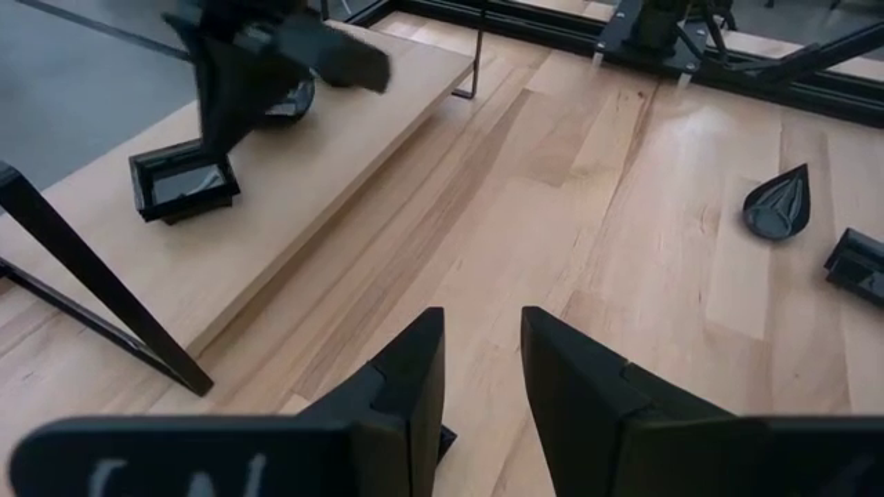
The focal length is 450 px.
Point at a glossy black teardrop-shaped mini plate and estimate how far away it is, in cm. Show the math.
Location: (778, 200)
Edges: (769, 181), (795, 233)
Span in pixels = √((795 − 769)² + (233 − 181)²) = 58 px
True span ≈ 5.3 cm
Distance = focal length × true span / span in pixels = 450 × 5.3 / 58 = 41.1 cm
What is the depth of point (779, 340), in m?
0.318
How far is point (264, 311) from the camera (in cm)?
32.1
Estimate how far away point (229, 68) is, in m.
0.247
